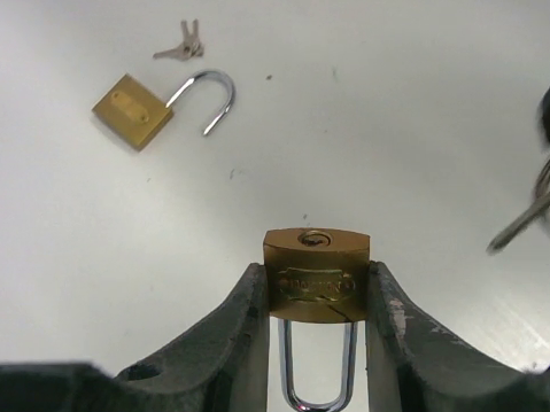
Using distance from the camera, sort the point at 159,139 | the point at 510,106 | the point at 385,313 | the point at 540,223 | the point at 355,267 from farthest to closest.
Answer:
the point at 159,139
the point at 510,106
the point at 540,223
the point at 355,267
the point at 385,313

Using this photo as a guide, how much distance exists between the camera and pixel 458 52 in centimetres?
45.5

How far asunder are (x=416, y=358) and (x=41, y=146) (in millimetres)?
518

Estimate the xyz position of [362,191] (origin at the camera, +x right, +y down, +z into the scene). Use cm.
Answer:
(7.8, -1.3, 43.6)

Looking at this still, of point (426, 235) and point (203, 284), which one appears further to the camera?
point (203, 284)

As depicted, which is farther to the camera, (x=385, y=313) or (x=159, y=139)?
(x=159, y=139)

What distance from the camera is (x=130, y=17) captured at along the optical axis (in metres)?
0.546

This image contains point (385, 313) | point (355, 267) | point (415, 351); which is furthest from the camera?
point (355, 267)

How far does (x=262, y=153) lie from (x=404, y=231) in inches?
5.91

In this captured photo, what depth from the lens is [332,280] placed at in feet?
0.449

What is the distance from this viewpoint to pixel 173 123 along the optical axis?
1.630ft

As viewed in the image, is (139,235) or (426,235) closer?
(426,235)

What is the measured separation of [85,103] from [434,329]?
19.82 inches

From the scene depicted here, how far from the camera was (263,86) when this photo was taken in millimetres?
488

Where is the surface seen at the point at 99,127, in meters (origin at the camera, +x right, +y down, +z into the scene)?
(-0.173, -0.077, 0.513)

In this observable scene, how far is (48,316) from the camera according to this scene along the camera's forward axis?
1.529 ft

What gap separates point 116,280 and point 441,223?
0.960 feet

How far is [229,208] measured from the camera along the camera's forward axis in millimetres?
458

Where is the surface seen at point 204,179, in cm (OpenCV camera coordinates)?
(-6.4, -2.4, 47.2)

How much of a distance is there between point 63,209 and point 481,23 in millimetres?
438

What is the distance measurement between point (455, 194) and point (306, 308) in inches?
12.36

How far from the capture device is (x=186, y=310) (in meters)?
0.439

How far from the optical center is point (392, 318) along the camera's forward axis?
9.8 centimetres
